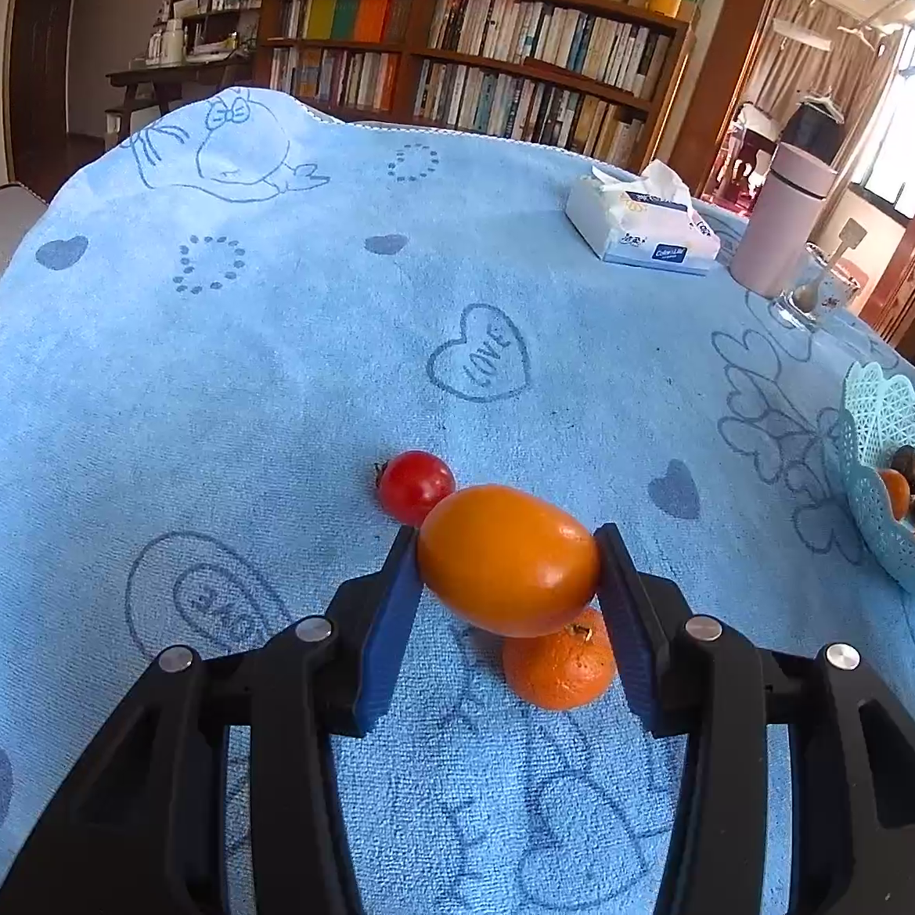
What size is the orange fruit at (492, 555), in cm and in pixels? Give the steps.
Real size ~ 4.3 cm
Endpoints: (421, 525), (592, 599)
Size in pixels = sqrt((592 - 421)**2 + (599 - 525)**2) = 186 px
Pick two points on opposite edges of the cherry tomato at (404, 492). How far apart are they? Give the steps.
Real size ~ 3.0 cm
Endpoints: (385, 512), (439, 458)
Size in pixels = sqrt((439 - 385)**2 + (512 - 458)**2) = 76 px
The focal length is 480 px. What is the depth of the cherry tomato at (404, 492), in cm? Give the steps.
Depth = focal length * real size / size in pixels = 480 * 3.0 / 76 = 18.9 cm
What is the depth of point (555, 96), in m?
1.19
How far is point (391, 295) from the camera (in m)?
0.28
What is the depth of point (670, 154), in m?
1.29
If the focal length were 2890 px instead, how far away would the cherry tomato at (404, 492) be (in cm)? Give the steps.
Depth = focal length * real size / size in pixels = 2890 * 3.0 / 76 = 114.1 cm
